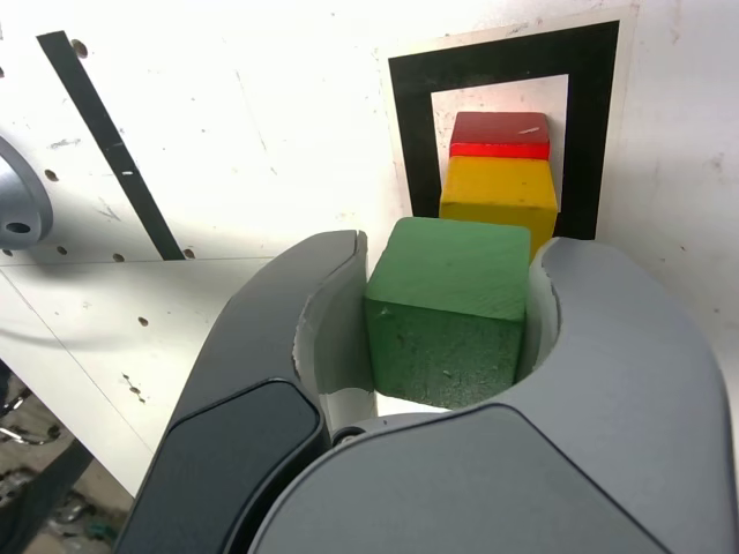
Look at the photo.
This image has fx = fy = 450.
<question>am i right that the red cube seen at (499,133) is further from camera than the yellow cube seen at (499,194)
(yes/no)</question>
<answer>Yes</answer>
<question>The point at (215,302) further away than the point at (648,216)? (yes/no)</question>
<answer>Yes</answer>
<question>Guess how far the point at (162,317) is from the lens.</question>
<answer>37.3 cm</answer>
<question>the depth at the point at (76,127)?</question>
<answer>27.4 cm</answer>
